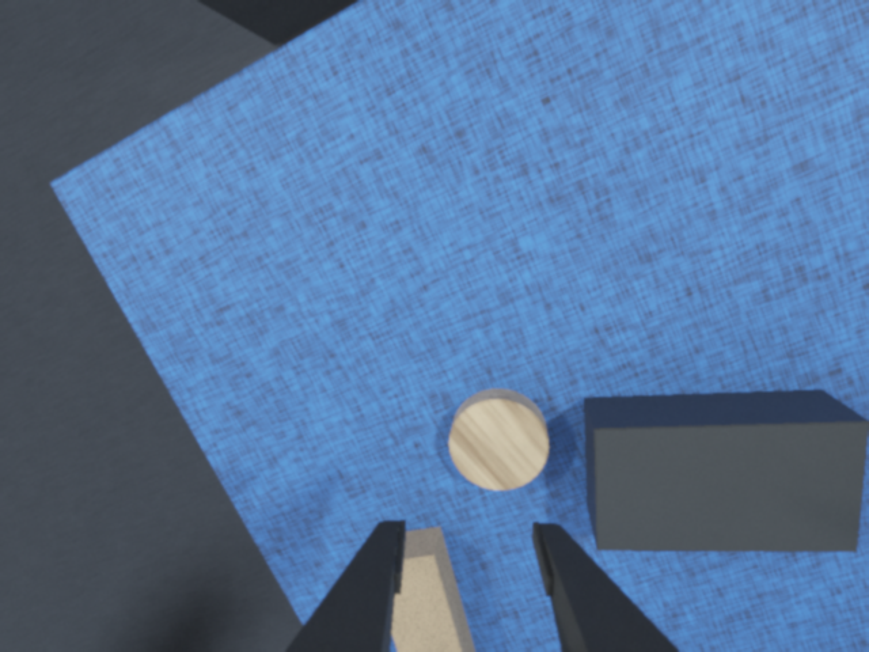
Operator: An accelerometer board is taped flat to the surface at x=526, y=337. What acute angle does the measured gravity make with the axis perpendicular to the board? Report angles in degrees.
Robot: 0
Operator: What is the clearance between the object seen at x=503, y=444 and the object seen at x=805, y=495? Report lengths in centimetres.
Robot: 2
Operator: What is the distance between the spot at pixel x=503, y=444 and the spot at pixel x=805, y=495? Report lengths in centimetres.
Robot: 16
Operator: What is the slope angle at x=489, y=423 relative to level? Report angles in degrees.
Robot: 0
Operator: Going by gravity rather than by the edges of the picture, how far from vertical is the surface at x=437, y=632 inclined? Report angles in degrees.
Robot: 90
